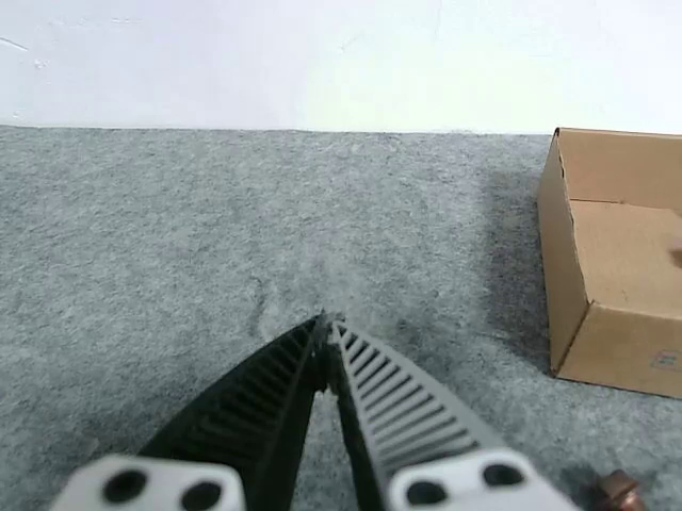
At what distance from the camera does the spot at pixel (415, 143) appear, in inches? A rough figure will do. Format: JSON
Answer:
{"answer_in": 15}
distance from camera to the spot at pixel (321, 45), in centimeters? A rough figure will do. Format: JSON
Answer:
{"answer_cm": 37}
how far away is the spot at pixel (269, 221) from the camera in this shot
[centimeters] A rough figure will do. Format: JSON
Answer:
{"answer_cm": 32}
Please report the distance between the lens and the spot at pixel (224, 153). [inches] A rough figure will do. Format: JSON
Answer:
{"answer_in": 15}
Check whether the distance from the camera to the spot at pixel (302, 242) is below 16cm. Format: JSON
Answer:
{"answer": false}
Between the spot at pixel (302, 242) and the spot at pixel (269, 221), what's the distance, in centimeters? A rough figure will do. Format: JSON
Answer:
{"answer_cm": 3}
